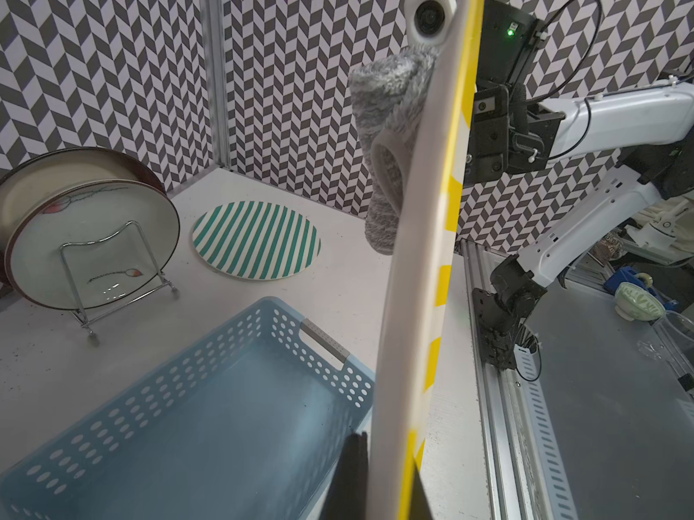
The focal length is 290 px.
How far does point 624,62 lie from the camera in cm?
53.0

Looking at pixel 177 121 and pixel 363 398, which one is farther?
pixel 177 121

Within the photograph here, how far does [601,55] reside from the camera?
0.533 metres

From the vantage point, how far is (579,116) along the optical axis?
1.072 ft

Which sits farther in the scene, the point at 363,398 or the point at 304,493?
the point at 363,398

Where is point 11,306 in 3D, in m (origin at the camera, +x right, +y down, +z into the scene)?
(-0.462, 0.061, 0.401)

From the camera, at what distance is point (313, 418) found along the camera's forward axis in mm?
388

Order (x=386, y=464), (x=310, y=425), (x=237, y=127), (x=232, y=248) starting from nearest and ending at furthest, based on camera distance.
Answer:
(x=386, y=464), (x=310, y=425), (x=232, y=248), (x=237, y=127)

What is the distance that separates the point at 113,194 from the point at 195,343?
19.8cm

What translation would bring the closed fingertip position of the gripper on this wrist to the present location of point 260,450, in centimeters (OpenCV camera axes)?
(-10.6, 16.6, 25.6)

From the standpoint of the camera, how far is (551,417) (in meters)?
0.464

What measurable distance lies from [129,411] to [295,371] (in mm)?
200

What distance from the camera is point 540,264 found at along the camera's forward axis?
0.474 m

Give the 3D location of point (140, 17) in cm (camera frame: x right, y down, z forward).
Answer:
(-34.2, -37.6, 50.2)

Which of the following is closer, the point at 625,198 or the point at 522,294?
the point at 625,198

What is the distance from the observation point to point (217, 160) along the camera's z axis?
0.805m

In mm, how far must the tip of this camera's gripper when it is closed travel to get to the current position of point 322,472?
317

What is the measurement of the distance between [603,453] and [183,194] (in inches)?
35.53

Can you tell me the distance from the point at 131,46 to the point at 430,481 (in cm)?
77.2

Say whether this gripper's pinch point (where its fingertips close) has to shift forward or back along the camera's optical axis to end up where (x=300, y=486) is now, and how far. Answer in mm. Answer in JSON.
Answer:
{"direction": "forward", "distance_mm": 238}

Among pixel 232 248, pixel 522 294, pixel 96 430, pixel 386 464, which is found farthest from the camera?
pixel 232 248

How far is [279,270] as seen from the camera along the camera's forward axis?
1.848 ft

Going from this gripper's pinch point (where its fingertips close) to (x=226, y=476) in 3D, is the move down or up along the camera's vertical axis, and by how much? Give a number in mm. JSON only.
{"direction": "down", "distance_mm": 178}

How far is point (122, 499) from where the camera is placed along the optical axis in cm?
28.9

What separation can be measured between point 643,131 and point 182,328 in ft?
2.132

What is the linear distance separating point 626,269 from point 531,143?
0.692 metres

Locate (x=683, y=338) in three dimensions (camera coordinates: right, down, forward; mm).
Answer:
(754, 163, 640)
